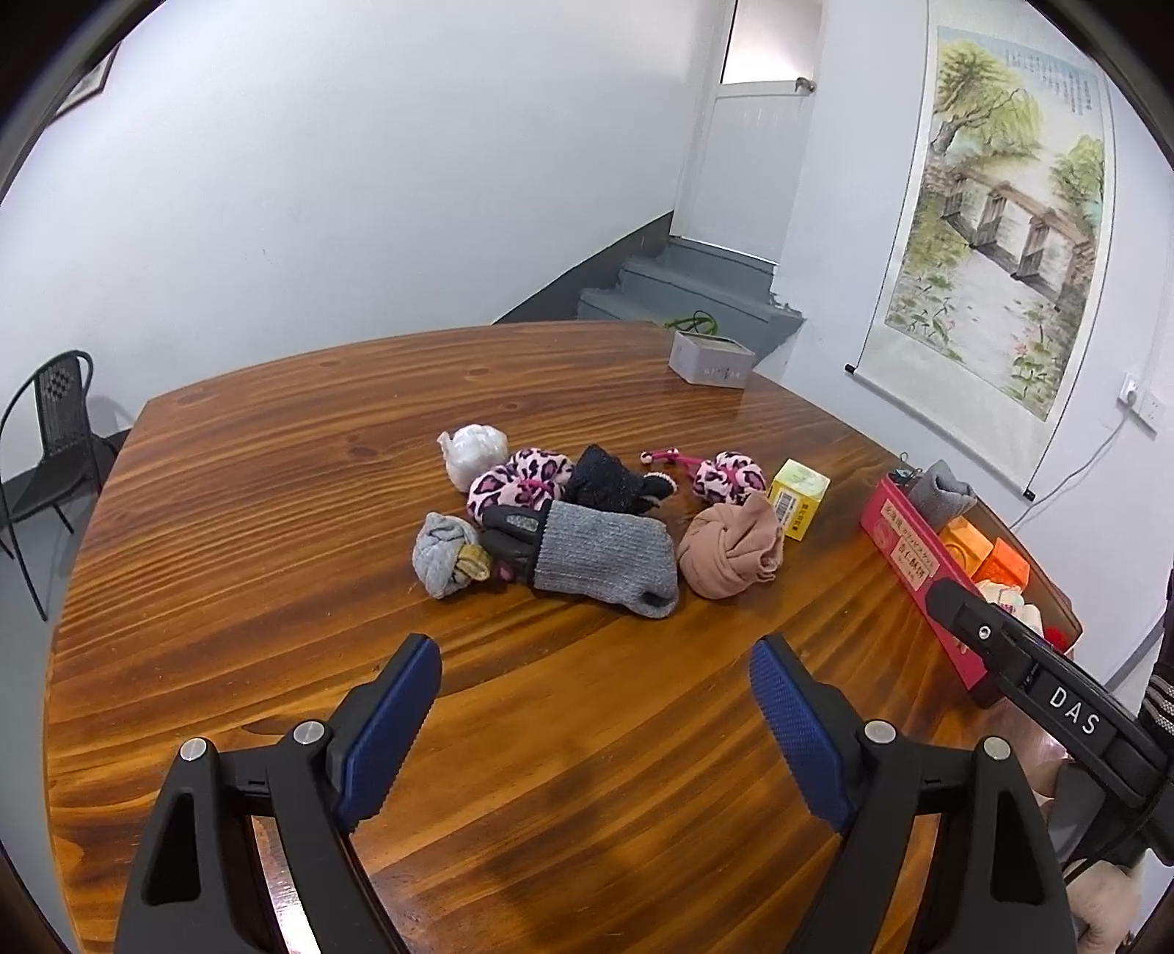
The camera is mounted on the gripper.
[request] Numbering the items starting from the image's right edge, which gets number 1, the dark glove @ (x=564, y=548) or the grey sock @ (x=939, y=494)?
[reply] the grey sock
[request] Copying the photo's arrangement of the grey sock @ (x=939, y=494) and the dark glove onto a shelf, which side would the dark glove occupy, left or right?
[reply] left
